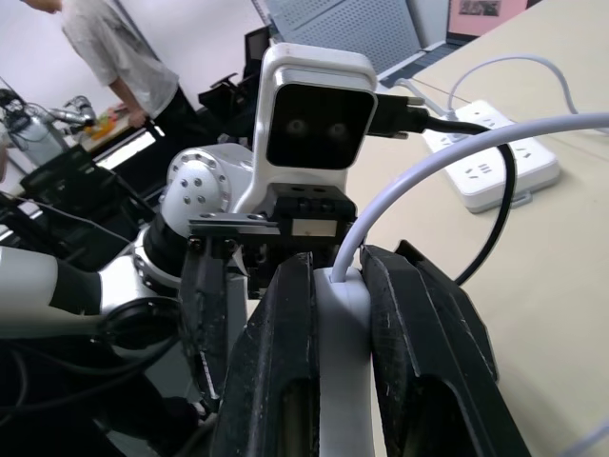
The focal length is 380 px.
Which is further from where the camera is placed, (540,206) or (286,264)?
(540,206)

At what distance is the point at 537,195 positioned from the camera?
13.70 inches

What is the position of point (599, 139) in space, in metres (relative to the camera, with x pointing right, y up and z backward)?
(0.290, 0.086, -0.360)

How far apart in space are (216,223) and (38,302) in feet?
0.67

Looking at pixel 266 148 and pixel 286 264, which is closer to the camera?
pixel 286 264

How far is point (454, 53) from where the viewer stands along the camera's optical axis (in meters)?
0.69

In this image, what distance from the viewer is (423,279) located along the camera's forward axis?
0.08 m

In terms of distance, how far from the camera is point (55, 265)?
0.953 feet

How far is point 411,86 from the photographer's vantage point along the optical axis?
25.79 inches

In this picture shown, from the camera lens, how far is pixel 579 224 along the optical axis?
306mm

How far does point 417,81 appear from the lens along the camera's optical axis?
0.68 meters

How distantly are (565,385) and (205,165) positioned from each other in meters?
0.26

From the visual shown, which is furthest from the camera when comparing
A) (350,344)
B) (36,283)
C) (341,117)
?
(36,283)

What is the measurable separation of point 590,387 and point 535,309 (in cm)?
6.0

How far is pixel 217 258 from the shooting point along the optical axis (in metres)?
0.16

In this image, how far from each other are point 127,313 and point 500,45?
2.259 ft

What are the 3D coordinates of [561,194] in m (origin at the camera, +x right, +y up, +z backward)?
(0.237, 0.031, -0.335)

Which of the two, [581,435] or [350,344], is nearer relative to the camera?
[350,344]

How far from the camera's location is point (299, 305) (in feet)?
0.23

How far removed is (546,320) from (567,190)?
141 mm

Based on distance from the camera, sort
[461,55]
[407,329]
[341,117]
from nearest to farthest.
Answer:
[407,329] → [341,117] → [461,55]

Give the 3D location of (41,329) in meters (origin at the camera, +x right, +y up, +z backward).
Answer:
(-0.196, -0.077, -0.281)
